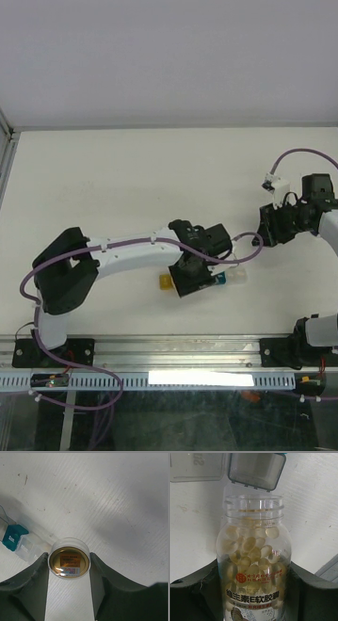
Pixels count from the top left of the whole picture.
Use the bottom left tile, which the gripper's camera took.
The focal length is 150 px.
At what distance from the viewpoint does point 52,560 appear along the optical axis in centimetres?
13.1

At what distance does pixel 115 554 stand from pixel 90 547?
3.6 centimetres

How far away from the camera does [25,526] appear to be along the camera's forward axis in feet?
0.811

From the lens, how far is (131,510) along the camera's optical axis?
0.194m

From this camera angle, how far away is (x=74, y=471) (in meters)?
0.205

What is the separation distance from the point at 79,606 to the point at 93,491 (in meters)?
0.184

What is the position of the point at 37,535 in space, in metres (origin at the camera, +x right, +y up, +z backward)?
(-0.078, 0.002, -0.243)

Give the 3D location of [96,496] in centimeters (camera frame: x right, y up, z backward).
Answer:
(1.6, 5.5, -20.4)

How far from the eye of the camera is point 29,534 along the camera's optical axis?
0.237 metres

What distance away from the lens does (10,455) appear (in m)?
0.230

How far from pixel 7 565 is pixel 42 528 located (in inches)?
4.49

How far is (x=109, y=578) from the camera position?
8.5cm

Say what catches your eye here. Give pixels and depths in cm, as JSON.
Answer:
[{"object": "cap", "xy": [69, 558], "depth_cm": 13.2}]

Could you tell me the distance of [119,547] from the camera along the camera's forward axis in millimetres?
208

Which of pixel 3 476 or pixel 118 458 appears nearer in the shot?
pixel 118 458

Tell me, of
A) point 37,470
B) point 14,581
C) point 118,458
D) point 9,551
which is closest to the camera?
point 14,581

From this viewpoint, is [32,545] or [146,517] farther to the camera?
[32,545]

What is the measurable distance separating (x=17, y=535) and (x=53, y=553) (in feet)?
0.416
